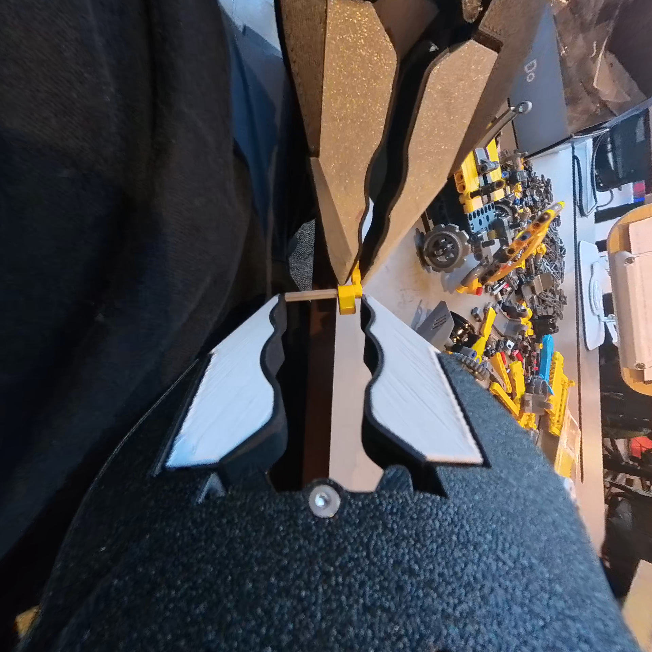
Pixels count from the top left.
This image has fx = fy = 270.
> point (245,275) vs point (291,32), which is further away
Point (245,275)
> What's the camera's distance to point (304,282)? No need to be exact.
20 cm
> From this vantage point, how far off is point (318,91)? No need to be exact.
9 cm
> Depth estimate for point (197,33), please. No need to be exact.
7 cm
> What's the distance from my viewpoint to point (336,42)? No need to be exact.
9 cm
> Please tell me the depth of point (470,404) as seen from the camera. No need to be exact.
8 cm
